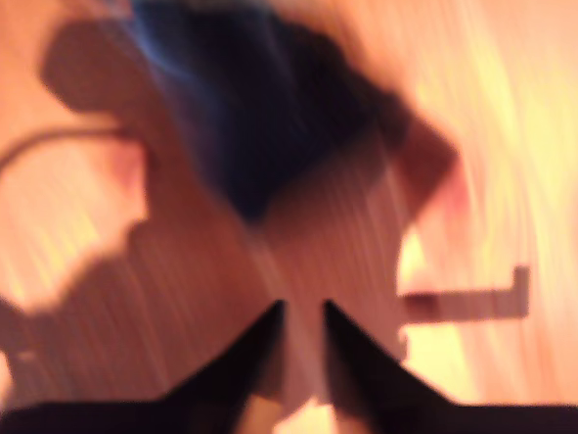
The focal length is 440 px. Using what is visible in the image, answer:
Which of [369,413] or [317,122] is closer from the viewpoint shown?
[369,413]

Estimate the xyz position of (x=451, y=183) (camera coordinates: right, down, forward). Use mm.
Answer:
(54, -11, 148)

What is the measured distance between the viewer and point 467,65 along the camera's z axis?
0.15 m

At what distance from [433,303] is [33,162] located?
0.440 ft

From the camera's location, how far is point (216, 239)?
14.2 centimetres

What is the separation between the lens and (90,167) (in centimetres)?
13.7

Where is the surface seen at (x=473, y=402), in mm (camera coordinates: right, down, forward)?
(64, 64, 155)

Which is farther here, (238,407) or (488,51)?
(488,51)

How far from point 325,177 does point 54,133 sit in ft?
0.27

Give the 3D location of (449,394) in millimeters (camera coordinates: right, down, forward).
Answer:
(55, 61, 153)

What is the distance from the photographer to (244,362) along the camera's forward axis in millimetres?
92

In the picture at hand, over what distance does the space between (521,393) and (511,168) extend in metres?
0.08

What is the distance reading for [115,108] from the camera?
0.447ft

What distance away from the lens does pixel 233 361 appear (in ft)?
0.31

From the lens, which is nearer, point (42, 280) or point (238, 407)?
point (238, 407)

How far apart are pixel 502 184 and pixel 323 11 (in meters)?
0.08

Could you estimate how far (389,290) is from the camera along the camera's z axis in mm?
149

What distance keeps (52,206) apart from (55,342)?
0.04 metres

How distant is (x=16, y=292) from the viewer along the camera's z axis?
0.450 ft

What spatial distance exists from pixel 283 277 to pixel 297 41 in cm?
7.5

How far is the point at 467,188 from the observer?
0.15m
